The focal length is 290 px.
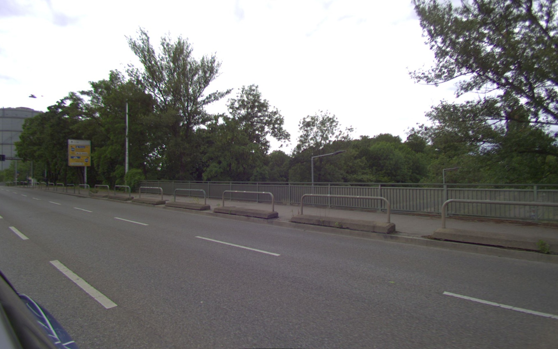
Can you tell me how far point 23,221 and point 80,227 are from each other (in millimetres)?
3729

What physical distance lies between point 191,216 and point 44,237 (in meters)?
6.01

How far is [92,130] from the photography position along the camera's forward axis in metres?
34.8

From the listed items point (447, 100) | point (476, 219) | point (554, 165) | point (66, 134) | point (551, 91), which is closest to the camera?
point (476, 219)

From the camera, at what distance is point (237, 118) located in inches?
1430

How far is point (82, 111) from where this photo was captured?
39978mm

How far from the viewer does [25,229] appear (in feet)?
30.6

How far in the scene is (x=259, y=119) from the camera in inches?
1396

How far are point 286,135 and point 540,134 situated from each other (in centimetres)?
2481

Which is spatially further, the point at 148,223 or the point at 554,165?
the point at 554,165

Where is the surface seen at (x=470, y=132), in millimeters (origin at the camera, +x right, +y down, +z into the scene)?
(9233, -1868, 13674)

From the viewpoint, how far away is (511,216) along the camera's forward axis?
9479 millimetres

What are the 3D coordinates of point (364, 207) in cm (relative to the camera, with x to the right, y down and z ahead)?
(397, 148, 1290)

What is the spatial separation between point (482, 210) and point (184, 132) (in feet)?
107

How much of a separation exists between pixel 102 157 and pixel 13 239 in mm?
29761

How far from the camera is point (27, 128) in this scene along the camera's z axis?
161ft

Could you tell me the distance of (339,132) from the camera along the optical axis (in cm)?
3975

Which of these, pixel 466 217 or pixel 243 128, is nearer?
pixel 466 217

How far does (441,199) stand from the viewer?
10.9 meters

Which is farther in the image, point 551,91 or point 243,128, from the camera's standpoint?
point 243,128

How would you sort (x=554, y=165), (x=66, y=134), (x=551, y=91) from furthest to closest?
(x=66, y=134) > (x=554, y=165) > (x=551, y=91)

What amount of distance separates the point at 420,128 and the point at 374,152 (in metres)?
51.2

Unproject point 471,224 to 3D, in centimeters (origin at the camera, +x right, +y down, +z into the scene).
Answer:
(609, 152, 897)
